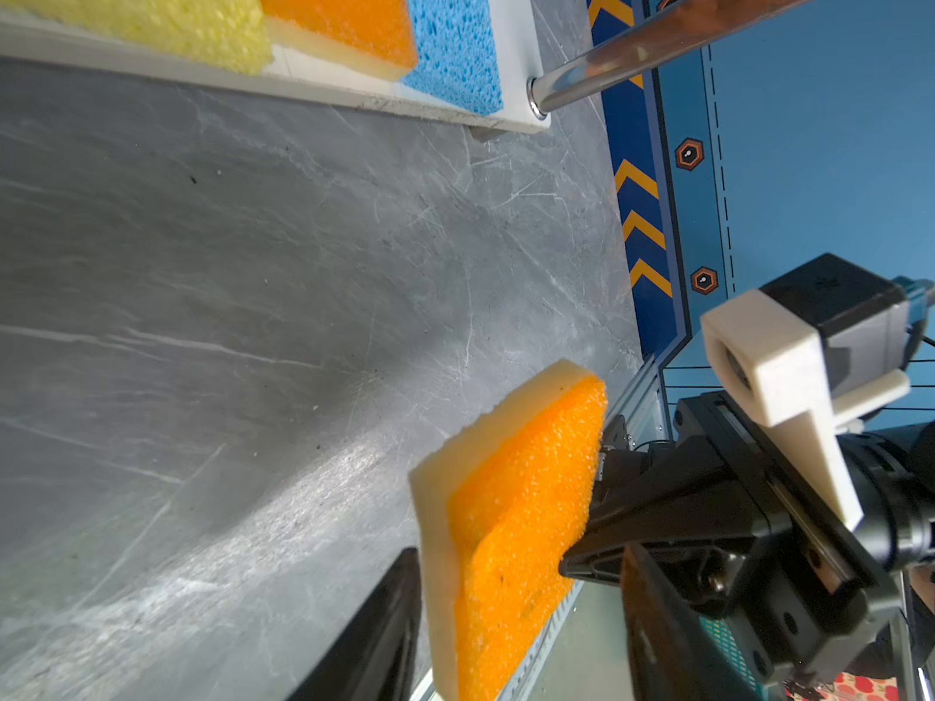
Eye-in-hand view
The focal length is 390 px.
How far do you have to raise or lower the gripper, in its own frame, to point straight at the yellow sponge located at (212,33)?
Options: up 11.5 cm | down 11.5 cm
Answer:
up 11.5 cm
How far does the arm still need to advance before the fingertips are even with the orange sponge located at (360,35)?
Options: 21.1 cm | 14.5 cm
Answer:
14.5 cm
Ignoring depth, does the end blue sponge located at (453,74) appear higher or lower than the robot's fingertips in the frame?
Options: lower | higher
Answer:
higher
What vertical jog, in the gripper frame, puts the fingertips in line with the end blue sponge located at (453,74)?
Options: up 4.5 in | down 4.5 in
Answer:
up 4.5 in
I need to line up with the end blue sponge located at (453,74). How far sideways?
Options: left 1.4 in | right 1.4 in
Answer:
left 1.4 in
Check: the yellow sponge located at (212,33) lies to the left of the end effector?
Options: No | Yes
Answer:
Yes
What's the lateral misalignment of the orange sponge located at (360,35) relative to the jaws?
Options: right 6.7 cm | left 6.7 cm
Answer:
left 6.7 cm
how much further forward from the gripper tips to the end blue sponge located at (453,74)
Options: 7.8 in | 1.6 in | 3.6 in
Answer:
7.8 in
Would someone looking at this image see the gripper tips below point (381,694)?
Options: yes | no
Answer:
no
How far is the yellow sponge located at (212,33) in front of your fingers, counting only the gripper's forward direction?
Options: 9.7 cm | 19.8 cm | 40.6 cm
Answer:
9.7 cm
